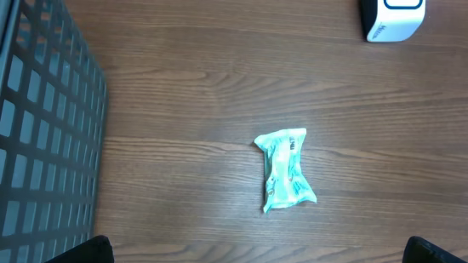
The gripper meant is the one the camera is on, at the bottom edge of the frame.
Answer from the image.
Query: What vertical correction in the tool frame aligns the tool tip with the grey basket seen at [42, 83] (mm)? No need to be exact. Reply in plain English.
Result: 21 millimetres up relative to the gripper axis.
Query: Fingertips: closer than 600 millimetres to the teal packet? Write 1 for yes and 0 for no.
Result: 1
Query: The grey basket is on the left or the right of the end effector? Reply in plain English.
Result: left
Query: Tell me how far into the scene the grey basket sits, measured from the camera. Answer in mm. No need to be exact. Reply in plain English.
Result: The grey basket sits about 246 millimetres away.
